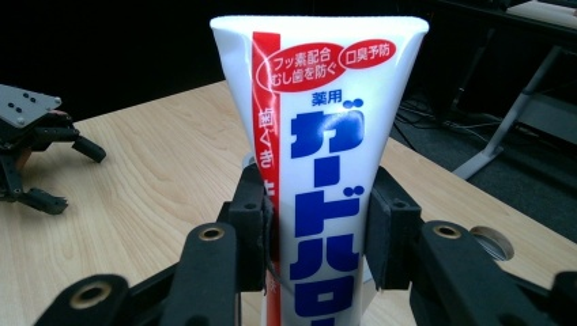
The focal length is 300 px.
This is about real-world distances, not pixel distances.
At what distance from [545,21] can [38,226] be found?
4.114 ft

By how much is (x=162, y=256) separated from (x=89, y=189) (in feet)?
0.50

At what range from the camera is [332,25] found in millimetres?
69

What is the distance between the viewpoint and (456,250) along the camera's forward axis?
6.2 cm

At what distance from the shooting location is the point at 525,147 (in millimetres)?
1730

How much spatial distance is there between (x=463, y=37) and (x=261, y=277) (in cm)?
202.4

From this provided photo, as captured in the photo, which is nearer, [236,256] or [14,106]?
[236,256]

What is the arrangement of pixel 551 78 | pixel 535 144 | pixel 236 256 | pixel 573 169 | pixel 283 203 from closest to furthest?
1. pixel 236 256
2. pixel 283 203
3. pixel 551 78
4. pixel 573 169
5. pixel 535 144

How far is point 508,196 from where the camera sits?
4.622ft

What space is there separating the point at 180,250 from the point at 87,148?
208mm

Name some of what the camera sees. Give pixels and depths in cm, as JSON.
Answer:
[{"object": "toothpaste tube", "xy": [320, 178], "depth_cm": 8.0}]

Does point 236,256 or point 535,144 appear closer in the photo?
point 236,256

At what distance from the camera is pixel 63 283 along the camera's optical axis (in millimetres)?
287

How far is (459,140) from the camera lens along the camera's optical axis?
5.674 ft

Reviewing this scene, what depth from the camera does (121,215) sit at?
35.2 cm

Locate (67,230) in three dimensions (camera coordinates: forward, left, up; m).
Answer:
(0.332, 0.250, -0.077)

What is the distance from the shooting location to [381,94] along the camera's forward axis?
0.243 feet

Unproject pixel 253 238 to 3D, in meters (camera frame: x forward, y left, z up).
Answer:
(0.074, 0.009, -0.019)
